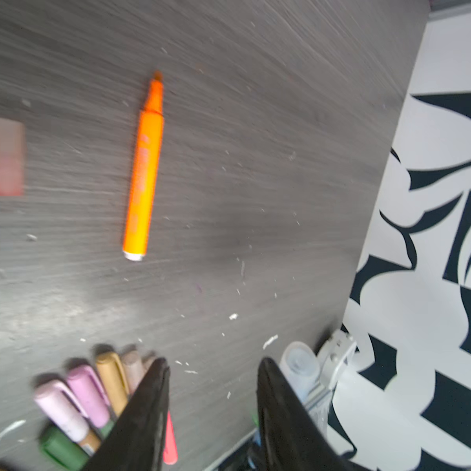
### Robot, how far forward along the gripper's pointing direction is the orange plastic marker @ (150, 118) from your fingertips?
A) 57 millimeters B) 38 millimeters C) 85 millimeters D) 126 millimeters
D

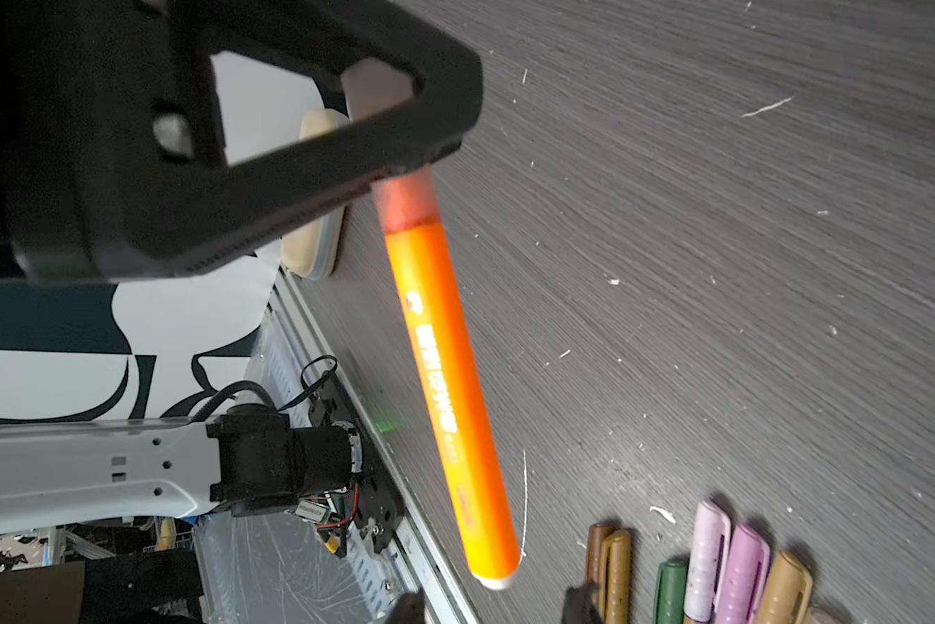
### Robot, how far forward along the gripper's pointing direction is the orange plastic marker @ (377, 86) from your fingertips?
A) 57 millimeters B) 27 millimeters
A

